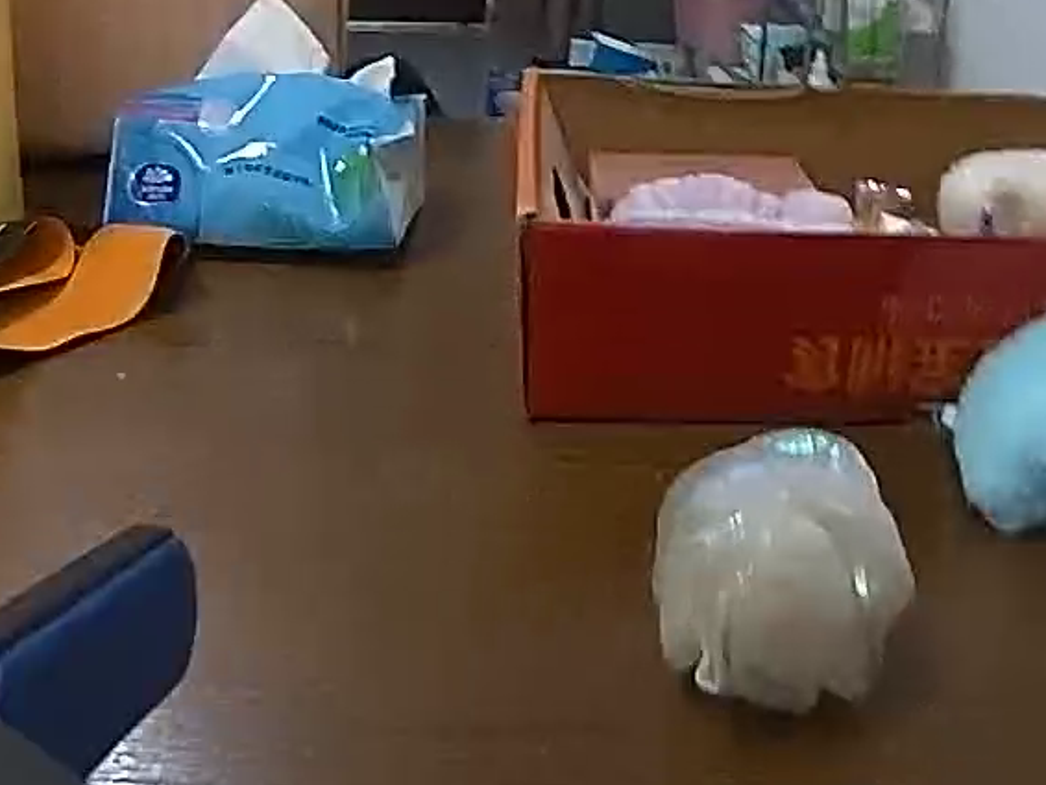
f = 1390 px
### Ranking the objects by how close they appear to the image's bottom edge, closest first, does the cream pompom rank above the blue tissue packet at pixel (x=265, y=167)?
Yes

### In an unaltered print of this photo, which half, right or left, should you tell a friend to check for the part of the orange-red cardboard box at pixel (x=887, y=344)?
Right

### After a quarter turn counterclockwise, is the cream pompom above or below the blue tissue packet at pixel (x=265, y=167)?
Above

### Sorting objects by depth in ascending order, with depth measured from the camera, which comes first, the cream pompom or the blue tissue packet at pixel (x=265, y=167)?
The cream pompom

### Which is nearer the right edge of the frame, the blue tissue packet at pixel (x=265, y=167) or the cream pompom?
The cream pompom

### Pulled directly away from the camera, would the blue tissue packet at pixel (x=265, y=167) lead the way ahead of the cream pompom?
Yes

